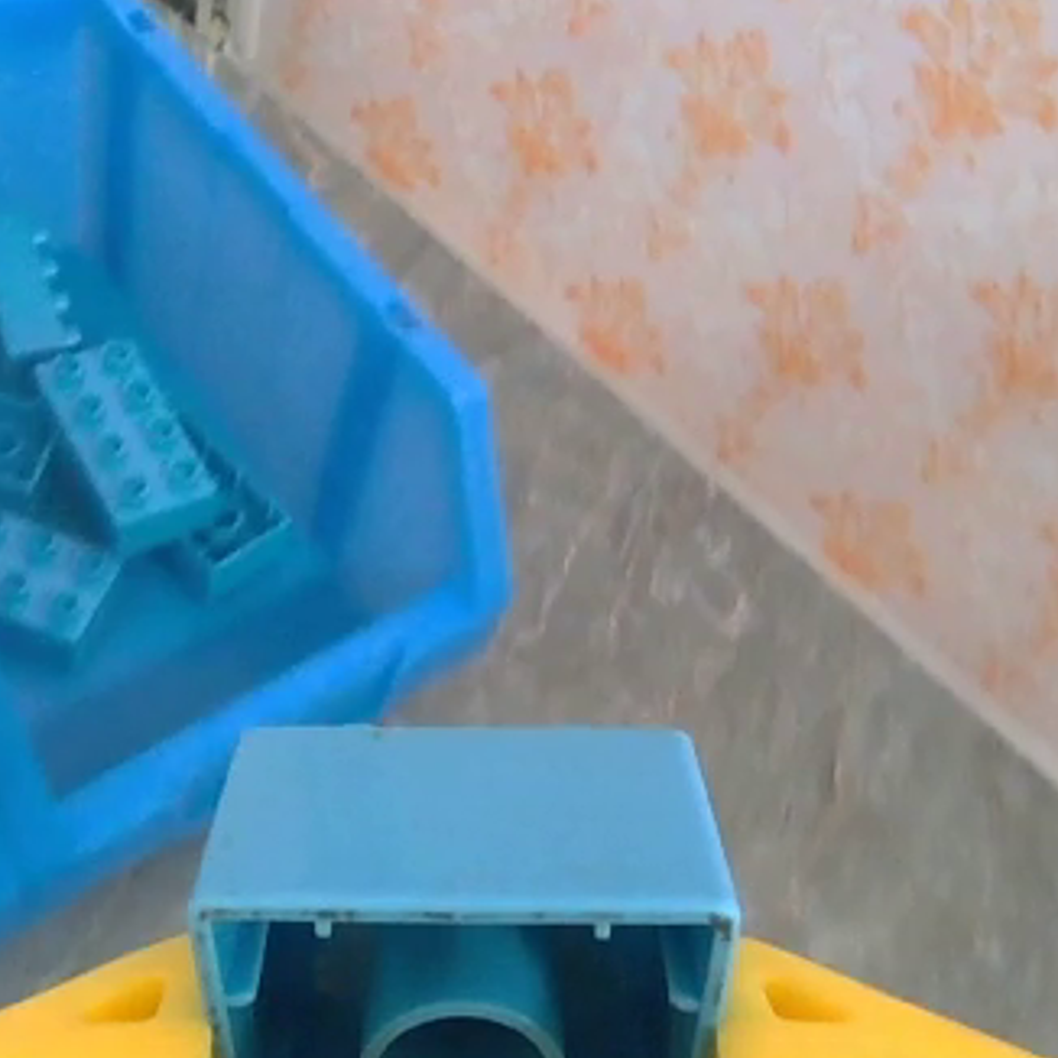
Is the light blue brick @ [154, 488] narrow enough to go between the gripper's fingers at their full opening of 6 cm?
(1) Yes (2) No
1
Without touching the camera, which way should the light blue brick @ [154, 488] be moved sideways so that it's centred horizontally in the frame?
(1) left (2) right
2
